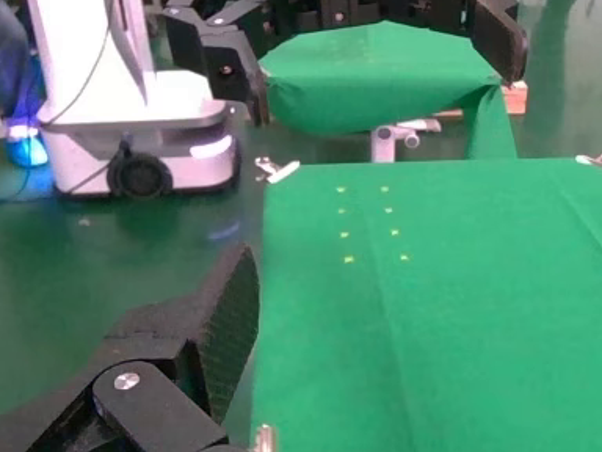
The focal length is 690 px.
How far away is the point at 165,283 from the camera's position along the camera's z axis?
1.676 meters

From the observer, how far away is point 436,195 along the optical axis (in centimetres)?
100.6

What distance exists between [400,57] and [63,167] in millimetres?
975

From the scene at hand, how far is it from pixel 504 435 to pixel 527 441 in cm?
2.3

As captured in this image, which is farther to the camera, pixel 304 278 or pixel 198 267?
pixel 198 267

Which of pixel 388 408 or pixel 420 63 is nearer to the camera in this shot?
pixel 388 408

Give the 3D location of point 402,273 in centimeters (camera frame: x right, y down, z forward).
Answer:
(13.0, 6.1, 86.2)

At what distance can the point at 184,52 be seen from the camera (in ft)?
0.917

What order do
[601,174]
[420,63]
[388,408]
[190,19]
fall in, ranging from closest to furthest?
1. [190,19]
2. [388,408]
3. [601,174]
4. [420,63]

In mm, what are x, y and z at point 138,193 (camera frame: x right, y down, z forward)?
(-424, -87, 1960)

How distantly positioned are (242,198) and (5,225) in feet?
1.952

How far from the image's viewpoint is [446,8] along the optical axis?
0.972 ft

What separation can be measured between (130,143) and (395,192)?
1059 millimetres

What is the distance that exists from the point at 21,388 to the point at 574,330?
1.117 m

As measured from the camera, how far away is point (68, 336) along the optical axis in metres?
1.550

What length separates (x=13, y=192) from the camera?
6.762 ft

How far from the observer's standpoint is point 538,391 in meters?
0.678

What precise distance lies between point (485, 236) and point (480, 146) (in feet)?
1.598

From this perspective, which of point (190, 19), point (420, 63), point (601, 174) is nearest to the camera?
point (190, 19)

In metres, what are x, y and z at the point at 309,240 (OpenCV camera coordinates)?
(0.016, 0.020, 0.941)

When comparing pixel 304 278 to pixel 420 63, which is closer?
pixel 304 278

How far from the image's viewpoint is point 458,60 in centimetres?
142.8

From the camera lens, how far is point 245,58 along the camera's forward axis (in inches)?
9.74
